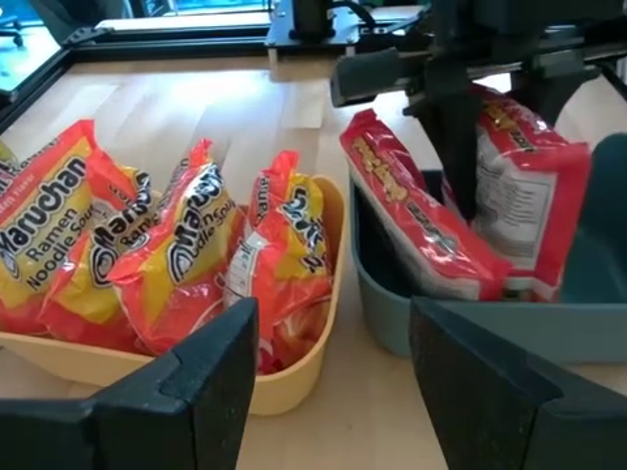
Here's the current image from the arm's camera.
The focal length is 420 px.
(1) Depth of the surface at (127,233) from the viewer? Give it in cm. Roughly is fine. Number only.
Solution: 23
(2) I'm trying to figure out if the surface at (512,303) or the tray at pixel (472,329) is closer to the camera. Which?
Solution: tray at pixel (472,329)
(3) How far from the camera would you say the surface at (294,261) is? Give it in cm. Roughly is fine. Number only.
Solution: 19
